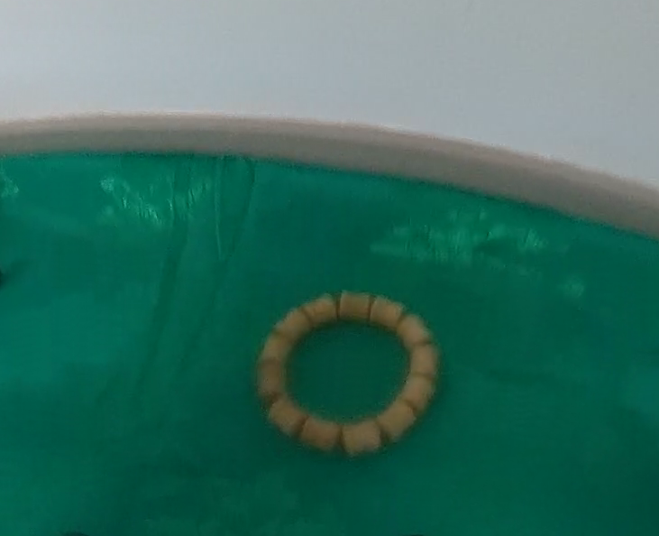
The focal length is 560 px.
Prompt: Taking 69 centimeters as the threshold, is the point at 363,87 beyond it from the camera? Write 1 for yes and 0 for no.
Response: 0

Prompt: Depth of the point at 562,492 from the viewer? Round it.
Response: It's about 22 centimeters away.

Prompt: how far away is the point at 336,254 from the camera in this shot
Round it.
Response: Close to 30 centimeters.

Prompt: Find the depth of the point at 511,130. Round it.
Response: It's roughly 30 centimeters from the lens.

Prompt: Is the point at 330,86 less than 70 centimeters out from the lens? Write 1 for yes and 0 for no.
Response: 1

